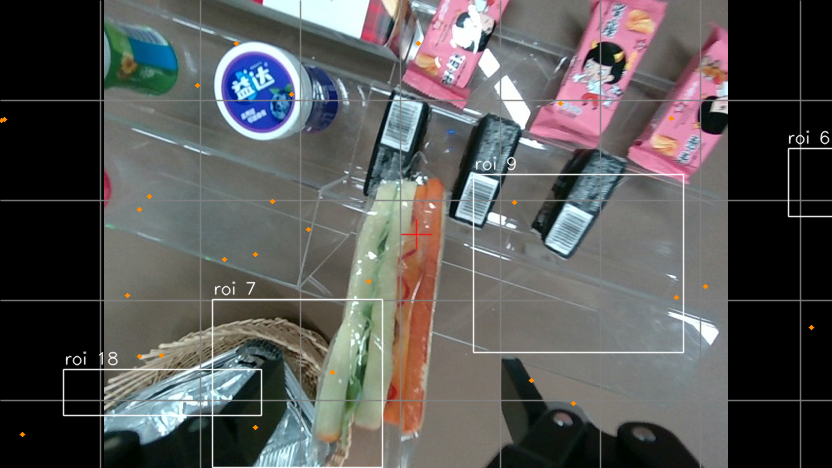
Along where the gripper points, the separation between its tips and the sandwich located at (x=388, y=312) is 4 centimeters.
